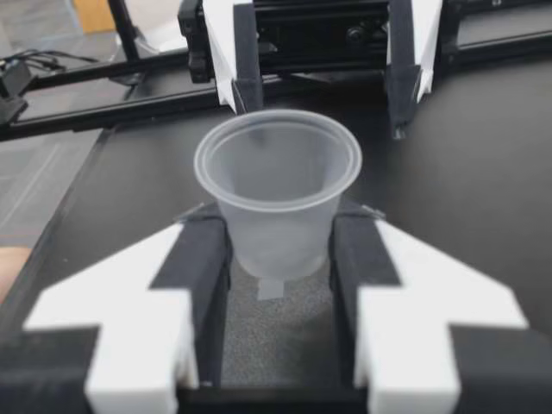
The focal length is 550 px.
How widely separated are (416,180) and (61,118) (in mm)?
459

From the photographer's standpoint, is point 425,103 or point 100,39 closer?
point 425,103

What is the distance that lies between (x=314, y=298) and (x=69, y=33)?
4111mm

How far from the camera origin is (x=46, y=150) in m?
2.521

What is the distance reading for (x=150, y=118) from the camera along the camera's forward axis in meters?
0.681

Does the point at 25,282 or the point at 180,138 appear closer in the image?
the point at 25,282

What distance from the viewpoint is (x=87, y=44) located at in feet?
11.850

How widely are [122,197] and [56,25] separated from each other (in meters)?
4.251

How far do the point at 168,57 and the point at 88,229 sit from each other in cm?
40.0

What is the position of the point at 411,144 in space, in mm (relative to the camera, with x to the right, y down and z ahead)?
(128, -66, 509)

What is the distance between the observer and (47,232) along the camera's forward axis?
0.505 meters

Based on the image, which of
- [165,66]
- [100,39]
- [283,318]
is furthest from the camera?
[100,39]

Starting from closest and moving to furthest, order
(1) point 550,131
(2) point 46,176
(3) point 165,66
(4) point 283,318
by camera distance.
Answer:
(4) point 283,318, (1) point 550,131, (3) point 165,66, (2) point 46,176

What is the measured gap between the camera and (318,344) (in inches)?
13.28

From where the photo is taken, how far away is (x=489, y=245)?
377mm

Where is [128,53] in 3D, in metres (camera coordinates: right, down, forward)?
(-0.214, -0.239, 0.814)

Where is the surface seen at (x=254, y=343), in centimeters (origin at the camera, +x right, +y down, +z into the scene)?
(-1.2, 8.1, 34.6)

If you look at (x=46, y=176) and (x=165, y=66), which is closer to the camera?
(x=165, y=66)

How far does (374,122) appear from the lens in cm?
56.0

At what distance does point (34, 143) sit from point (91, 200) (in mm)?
2316

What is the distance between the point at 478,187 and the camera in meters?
0.433

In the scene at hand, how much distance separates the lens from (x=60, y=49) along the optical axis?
361.1 cm

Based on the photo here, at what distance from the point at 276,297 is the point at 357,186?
14.4 centimetres
